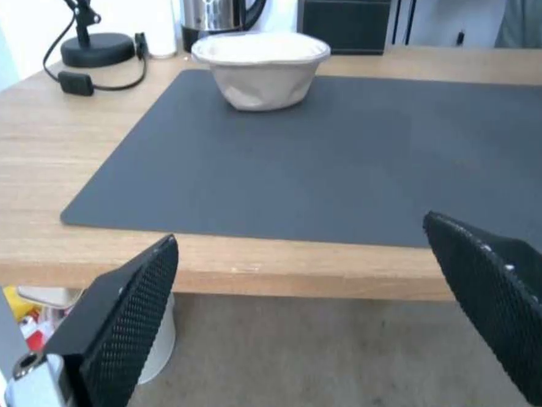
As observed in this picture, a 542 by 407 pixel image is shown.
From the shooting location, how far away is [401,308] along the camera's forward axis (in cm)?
119.9

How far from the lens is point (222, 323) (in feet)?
3.565

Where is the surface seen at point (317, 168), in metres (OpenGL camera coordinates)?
(0.055, 0.031, -0.357)

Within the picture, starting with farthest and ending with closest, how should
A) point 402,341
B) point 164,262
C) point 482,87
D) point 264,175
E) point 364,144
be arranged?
1. point 402,341
2. point 482,87
3. point 364,144
4. point 264,175
5. point 164,262

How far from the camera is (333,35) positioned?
70.2 cm

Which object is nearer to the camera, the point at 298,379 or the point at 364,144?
the point at 364,144

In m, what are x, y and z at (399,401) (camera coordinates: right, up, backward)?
(0.406, -0.469, -0.933)

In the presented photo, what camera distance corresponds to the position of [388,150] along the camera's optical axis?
390 mm

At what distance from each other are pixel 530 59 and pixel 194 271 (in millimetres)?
903

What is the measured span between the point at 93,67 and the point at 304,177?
21.08 inches

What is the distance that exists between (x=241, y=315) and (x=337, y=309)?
0.371 meters

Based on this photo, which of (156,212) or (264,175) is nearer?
(156,212)

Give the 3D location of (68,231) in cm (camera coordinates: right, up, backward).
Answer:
(-18.8, -1.9, -27.8)

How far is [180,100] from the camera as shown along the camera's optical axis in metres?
0.503

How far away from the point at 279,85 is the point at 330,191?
0.175 m

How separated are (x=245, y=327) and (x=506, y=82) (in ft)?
2.986

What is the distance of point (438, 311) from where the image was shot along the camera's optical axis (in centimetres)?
120.4

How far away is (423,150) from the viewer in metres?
0.391

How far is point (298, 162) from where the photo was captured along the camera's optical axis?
0.365 metres

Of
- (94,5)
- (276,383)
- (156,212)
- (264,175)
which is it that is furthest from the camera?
(276,383)

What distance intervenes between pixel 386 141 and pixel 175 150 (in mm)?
279

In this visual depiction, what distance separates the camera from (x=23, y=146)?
1.277 ft

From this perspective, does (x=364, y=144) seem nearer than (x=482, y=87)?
Yes
